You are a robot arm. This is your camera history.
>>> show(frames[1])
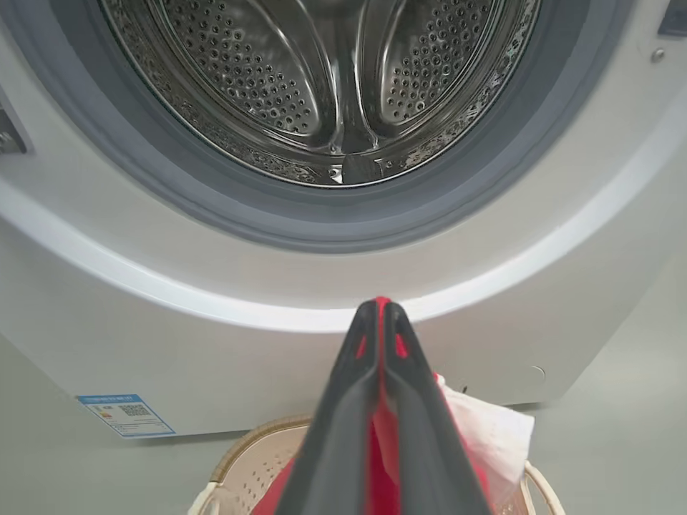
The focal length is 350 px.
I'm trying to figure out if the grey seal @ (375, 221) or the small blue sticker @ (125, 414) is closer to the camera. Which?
The grey seal.
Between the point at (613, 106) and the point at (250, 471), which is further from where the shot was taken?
The point at (250, 471).
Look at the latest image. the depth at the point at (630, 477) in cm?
40.1 centimeters.
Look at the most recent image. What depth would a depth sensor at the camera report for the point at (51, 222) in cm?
24.3 centimeters.
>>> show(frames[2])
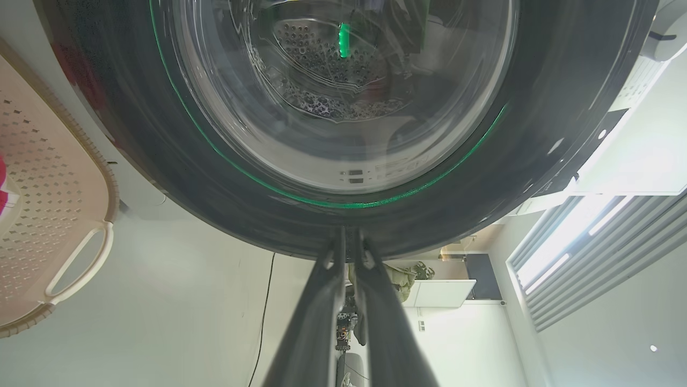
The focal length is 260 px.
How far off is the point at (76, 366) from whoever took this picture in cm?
41.6 centimeters.
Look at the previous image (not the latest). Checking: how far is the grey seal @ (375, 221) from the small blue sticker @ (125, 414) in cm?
37.7 centimeters.
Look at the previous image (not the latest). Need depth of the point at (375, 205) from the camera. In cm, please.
27.2 centimeters.
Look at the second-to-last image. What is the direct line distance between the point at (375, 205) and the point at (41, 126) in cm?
20.9 centimeters.
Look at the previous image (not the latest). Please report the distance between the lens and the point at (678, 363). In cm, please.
51.5 centimeters.
